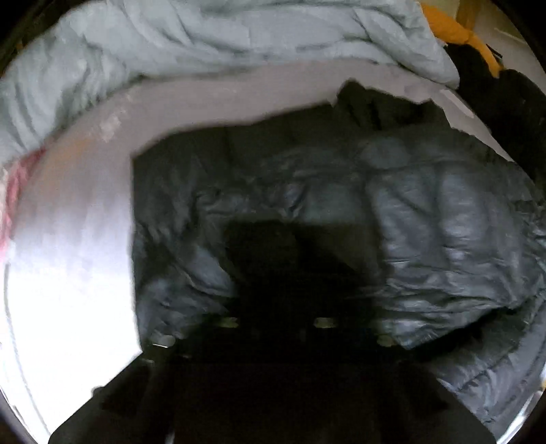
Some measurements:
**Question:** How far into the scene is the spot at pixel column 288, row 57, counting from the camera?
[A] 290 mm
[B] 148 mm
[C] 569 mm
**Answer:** A

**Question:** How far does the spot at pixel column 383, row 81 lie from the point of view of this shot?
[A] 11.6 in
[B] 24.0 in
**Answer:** A

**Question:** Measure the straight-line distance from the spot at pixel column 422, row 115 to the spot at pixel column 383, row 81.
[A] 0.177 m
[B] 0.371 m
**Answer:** A

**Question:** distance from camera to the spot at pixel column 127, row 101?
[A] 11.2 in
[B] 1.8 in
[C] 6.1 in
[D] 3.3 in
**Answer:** A

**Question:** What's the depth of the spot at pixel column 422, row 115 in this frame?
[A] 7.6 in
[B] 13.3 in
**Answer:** A

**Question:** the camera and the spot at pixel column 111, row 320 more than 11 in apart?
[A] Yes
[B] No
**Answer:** B

